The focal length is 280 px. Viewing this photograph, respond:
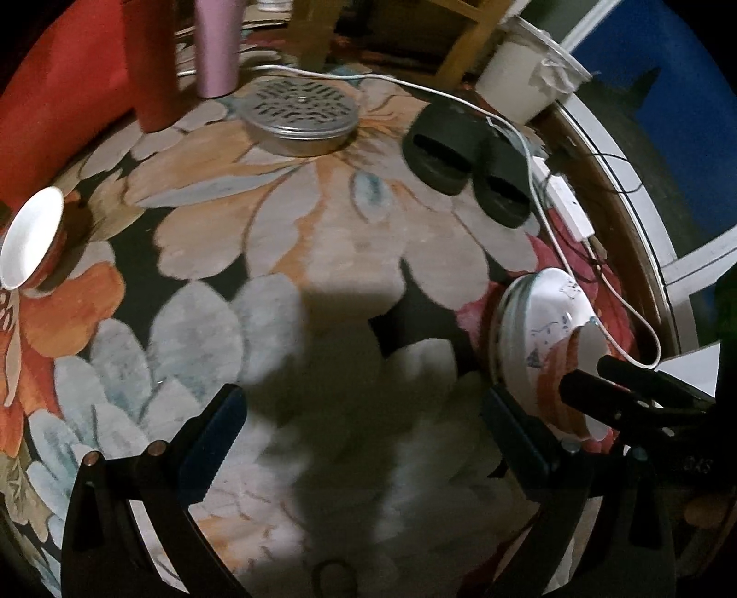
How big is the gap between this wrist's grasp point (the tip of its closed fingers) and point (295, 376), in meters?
0.10

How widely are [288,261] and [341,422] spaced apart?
13.9cm

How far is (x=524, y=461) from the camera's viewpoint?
0.07 meters

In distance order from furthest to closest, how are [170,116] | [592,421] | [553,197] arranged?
[553,197] → [170,116] → [592,421]

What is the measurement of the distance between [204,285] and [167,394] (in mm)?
93

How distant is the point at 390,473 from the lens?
0.670 ft

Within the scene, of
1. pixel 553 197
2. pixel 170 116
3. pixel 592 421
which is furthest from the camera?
pixel 553 197

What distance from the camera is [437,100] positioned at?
0.40 meters

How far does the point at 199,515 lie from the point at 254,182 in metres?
0.30

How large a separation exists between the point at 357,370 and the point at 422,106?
1.421ft

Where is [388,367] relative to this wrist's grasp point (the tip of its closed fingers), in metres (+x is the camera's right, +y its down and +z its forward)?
(0.018, 0.016, 0.102)

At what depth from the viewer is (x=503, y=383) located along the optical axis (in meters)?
0.23

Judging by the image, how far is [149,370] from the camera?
0.554 ft

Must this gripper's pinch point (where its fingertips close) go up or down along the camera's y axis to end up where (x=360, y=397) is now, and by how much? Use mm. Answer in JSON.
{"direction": "down", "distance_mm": 37}

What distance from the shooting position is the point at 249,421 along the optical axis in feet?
0.61

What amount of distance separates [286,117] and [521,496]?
48.1 cm

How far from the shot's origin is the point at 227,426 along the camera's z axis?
0.297ft

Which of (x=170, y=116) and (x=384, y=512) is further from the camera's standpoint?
(x=170, y=116)

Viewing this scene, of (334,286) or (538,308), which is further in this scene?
(538,308)

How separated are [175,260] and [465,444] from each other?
1.008 feet

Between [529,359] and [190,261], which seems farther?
[529,359]

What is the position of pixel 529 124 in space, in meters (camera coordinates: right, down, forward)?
(0.429, -0.484, 0.547)

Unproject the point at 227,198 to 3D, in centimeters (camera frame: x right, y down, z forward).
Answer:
(-13.3, -10.2, 23.2)

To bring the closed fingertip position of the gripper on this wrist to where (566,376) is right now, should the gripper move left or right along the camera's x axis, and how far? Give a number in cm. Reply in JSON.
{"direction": "right", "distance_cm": 10.1}

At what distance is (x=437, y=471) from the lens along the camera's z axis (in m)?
0.22

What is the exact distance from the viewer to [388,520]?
0.622 feet

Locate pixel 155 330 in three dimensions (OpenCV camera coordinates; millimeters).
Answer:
(-169, 19, 179)
